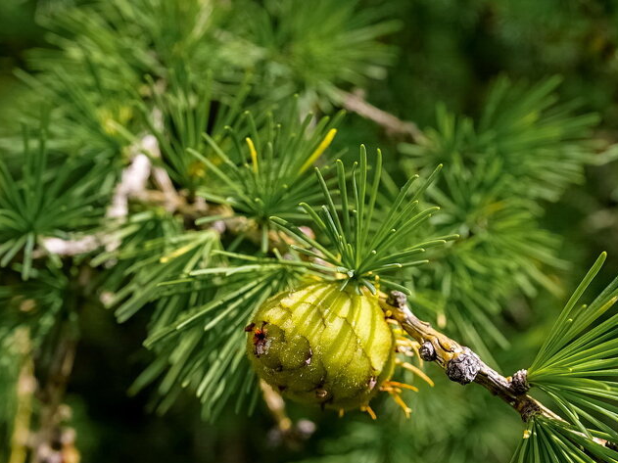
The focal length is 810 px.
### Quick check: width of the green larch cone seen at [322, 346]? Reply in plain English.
The green larch cone seen at [322, 346]: about 2.2cm.

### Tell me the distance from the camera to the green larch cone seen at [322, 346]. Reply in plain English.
11.7cm, roughly.

